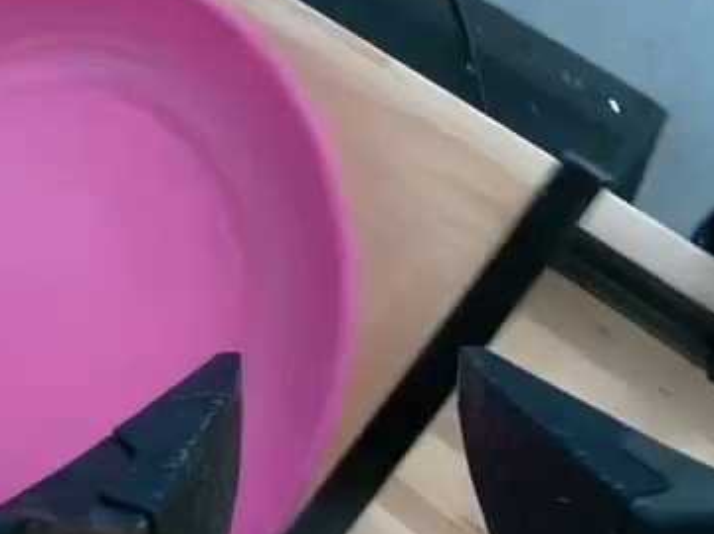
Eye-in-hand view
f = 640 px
My fingers need to get to the pink plate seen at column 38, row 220. Left or right, up or down, forward or back, by how much each? Measure in millimetres.
The pink plate is 88 millimetres left, 1 millimetre up and 93 millimetres forward.
